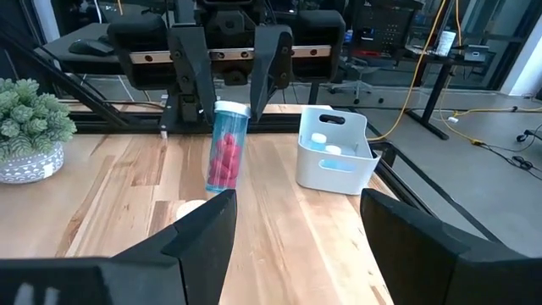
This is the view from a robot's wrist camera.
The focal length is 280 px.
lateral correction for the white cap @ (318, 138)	Right
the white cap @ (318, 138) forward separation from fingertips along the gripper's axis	39.9 centimeters
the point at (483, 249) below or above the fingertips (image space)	Below
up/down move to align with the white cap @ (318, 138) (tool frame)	10.1 centimeters down
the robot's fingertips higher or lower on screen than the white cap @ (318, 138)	Lower
